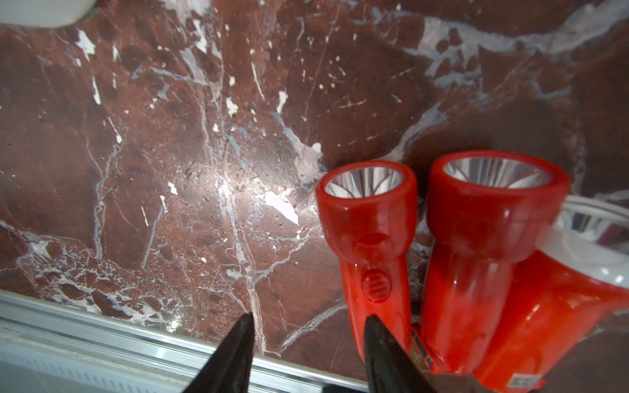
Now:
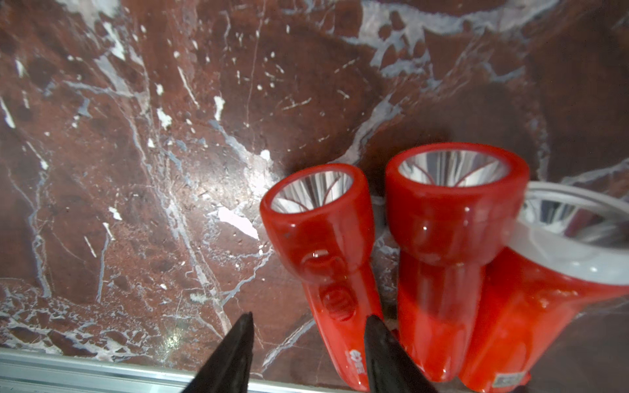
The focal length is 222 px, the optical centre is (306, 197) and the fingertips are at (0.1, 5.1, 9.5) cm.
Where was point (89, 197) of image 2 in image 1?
[152, 171]
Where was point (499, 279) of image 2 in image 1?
[527, 280]
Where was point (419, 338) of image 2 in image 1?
[442, 330]
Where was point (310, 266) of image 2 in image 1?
[359, 247]
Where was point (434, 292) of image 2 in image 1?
[464, 285]
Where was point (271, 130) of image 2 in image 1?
[325, 125]
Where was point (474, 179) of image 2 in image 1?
[517, 183]
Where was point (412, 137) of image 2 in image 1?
[455, 143]
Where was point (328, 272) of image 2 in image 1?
[371, 255]
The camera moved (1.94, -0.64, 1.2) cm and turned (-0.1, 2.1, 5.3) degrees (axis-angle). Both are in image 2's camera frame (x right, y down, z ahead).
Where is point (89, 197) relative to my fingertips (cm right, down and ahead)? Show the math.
Same point in image 1: (152, 171)
Lens distortion: small
Without the rotation = (152, 171) rotated by (0.1, -2.1, -5.3) degrees = (138, 185)
Parallax in x = 138 - 89 = 49 px
Pixels from centre = 138 - 306 = -168 px
Depth = (focal length * move right - pixels from centre * move ahead) / parallax = (222 * 1.94 - (-168) * 1.2) / 49 = (430.68 - (-201.6)) / 49 = 632.28 / 49 = 12.9 cm
Right of the camera = (x - centre x) * depth / focal length = (89 - 306) * 12.9 / 222 = -12.6 cm
Down from the camera = (y - centre y) * depth / focal length = (197 - 197) * 12.9 / 222 = 0.0 cm
Offset = (right, down, depth) - fingertips = (-12.6, 0.0, 12.9) - (0.1, 5.1, 9.5) = (-12.7, -5.1, 3.4) cm
Is that point where the fingertips would close? no
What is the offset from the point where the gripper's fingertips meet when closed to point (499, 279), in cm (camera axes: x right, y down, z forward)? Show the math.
Same point in image 1: (527, 280)
Lens distortion: small
Without the rotation = (527, 280) rotated by (0.1, -2.1, -5.3) degrees = (518, 257)
Parallax in y = 257 - 279 = -22 px
Pixels from centre = 257 - 197 = 60 px
Depth = (focal length * move down - pixels from centre * move ahead) / parallax = (222 * (-0.64) - 60 * 1.2) / (-22) = (-142.08 - 72) / (-22) = -214.08 / (-22) = 9.7 cm
Right of the camera ~ 8.5 cm
Down from the camera ~ 3.4 cm
Offset = (right, down, depth) - fingertips = (8.5, 3.4, 9.7) - (0.1, 5.1, 9.5) = (8.4, -1.7, 0.2) cm
Is that point where the fingertips would close? no
